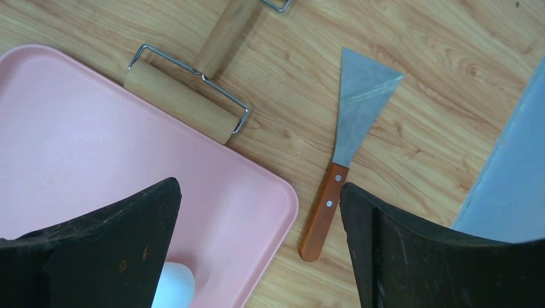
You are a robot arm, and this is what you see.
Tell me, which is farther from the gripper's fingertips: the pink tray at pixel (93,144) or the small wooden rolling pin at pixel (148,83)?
The pink tray.
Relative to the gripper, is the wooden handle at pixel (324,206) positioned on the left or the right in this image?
Right.
